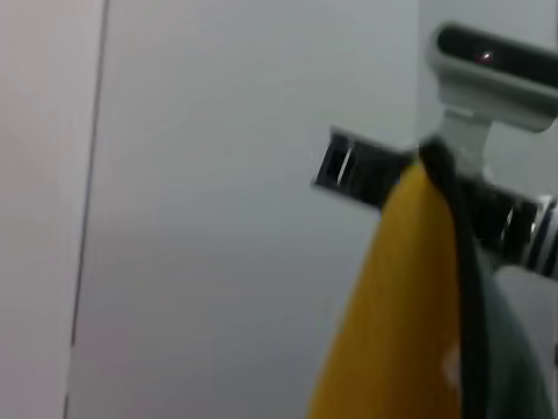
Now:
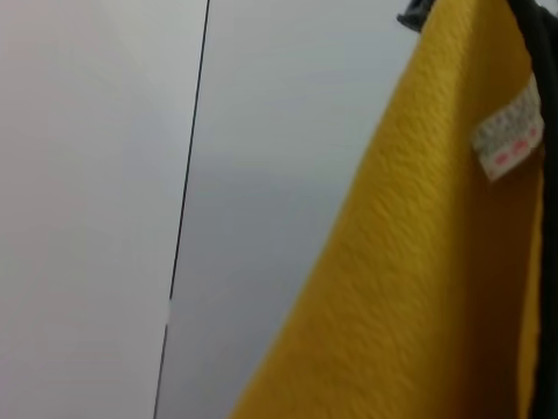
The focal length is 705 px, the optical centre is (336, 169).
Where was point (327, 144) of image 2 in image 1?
[233, 203]
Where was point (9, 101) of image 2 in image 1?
out of view
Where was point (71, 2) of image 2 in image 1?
out of view
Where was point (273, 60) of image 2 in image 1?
[174, 121]
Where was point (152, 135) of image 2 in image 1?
[47, 205]
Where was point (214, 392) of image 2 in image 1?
out of view
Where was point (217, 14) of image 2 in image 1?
[114, 75]
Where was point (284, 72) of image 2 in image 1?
[186, 132]
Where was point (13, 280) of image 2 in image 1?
out of view
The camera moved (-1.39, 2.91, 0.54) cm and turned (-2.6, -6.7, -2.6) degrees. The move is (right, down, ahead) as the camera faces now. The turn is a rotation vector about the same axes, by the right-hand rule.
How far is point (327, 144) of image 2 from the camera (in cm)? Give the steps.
Match in image 1: (233, 203)
Lens distortion: small
Without the rotation = (233, 203) rotated by (2.6, 6.7, 2.6) degrees = (316, 168)
Disparity in y = 168 - 144 = 24 px
Pixels from centre = 168 - 169 = -1 px
Depth = (focal length * move down - pixels from centre * move ahead) / disparity = (705 * 2.91 - (-1) * 0.54) / 24 = (2051.55 - (-0.54)) / 24 = 2052.09 / 24 = 85.5 cm
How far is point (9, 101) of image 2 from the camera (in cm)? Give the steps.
Match in image 1: out of view, so can't triangulate
Estimated depth: about 54.7 cm
